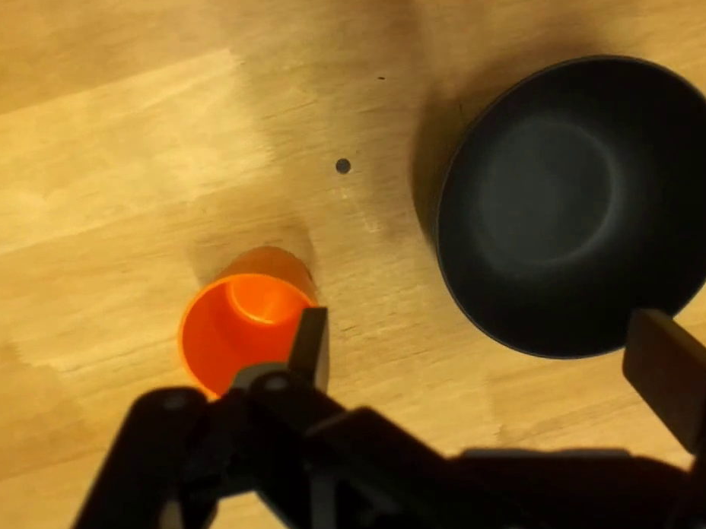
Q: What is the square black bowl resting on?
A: The black bowl is round, not square, and it rests on a wooden surface.
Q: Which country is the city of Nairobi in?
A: Nairobi is in Kenya.
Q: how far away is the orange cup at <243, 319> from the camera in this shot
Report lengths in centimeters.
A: around 36.9cm
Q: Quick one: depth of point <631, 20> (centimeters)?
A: around 33.0cm
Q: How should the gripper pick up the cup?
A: Grip it gently by the rim.
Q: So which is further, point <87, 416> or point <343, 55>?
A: point <87, 416>
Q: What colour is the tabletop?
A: Light yellowish brown.
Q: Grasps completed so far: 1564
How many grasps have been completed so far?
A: 1564 grasps
